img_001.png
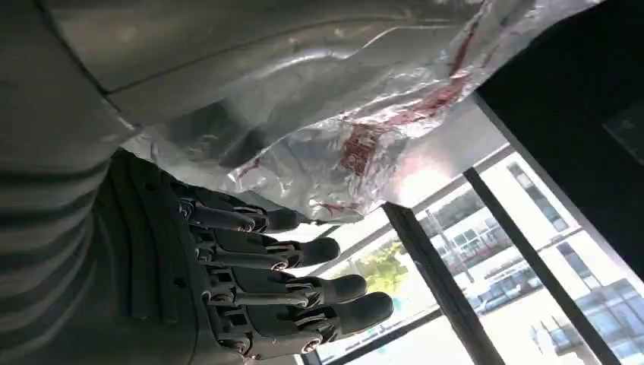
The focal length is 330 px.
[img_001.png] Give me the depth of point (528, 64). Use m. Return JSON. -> {"value_m": 0.301}
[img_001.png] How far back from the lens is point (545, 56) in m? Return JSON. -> {"value_m": 0.294}
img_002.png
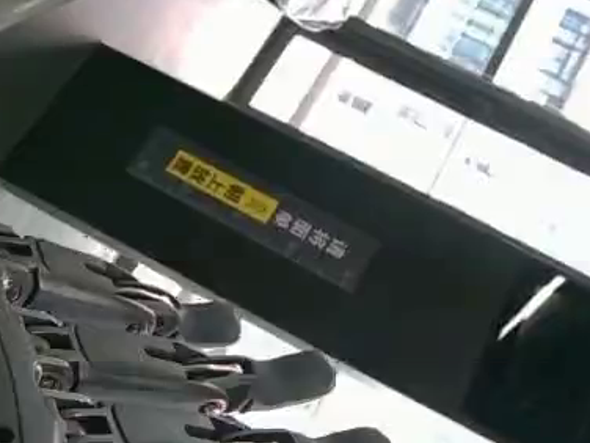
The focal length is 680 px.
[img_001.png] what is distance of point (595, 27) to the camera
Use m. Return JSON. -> {"value_m": 0.276}
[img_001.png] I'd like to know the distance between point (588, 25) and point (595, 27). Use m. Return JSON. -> {"value_m": 0.005}
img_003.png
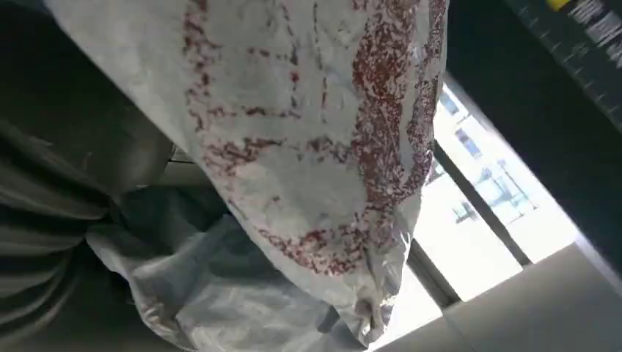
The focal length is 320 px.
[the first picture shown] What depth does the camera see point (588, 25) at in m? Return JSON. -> {"value_m": 0.278}
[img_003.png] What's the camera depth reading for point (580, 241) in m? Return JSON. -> {"value_m": 0.206}
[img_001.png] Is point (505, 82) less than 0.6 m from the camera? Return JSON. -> {"value": true}
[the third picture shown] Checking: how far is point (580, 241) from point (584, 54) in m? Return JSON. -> {"value_m": 0.118}
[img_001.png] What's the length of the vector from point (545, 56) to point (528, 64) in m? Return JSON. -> {"value_m": 0.014}
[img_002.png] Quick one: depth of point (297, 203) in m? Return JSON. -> {"value_m": 0.530}
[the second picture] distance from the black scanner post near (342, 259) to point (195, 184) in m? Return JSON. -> {"value_m": 0.129}
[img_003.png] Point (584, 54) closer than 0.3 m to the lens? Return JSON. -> {"value": true}
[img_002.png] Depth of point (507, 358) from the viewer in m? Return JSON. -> {"value_m": 0.501}
